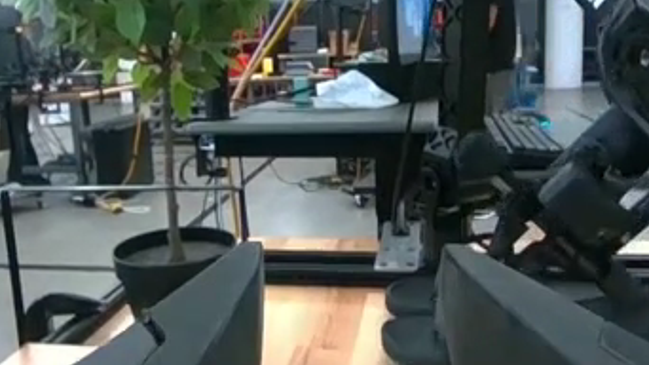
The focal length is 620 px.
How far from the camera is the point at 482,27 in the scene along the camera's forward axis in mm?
621

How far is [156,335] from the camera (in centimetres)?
7.0

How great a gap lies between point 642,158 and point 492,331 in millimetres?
450

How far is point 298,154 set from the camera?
110.2cm

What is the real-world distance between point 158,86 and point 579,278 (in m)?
0.39

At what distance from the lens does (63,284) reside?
2971 millimetres

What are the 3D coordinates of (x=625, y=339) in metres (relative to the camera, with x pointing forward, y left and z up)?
(0.073, -0.035, -0.018)

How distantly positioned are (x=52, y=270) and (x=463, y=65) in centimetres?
299.7

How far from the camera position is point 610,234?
463 millimetres

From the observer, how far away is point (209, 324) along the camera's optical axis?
0.241ft

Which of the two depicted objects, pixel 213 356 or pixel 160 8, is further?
pixel 160 8

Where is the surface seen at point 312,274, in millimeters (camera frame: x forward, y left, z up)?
(736, 16, -109)

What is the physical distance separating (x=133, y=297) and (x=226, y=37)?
0.25 m

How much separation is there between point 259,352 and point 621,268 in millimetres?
457

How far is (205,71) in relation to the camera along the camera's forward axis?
53.6cm

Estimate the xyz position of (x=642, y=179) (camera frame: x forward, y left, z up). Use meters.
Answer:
(0.481, -0.243, 0.002)

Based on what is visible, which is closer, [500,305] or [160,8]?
[500,305]

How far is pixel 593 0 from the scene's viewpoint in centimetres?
50.0

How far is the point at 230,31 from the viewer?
53.2 cm
